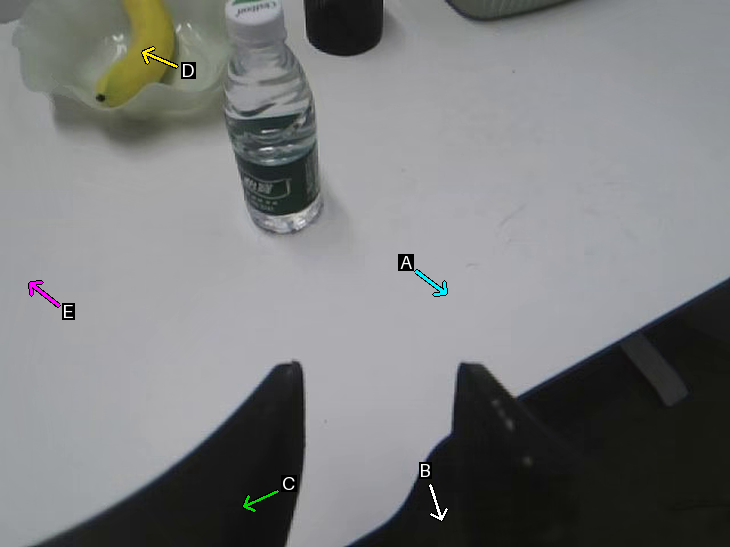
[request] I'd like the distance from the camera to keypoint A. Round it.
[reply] about 41cm
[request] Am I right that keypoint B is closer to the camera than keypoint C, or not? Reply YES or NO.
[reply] NO
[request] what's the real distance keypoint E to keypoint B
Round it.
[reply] about 33cm
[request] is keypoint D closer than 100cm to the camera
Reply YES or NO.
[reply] YES
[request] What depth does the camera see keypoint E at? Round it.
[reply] about 41cm
